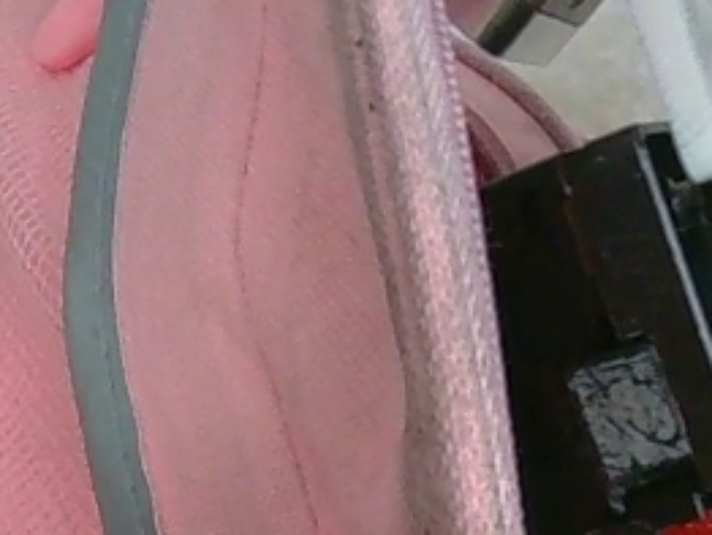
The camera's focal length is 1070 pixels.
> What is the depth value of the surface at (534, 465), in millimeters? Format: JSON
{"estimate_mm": 139}
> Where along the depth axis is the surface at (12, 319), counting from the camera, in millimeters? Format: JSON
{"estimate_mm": 196}
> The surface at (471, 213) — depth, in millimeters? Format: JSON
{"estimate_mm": 88}
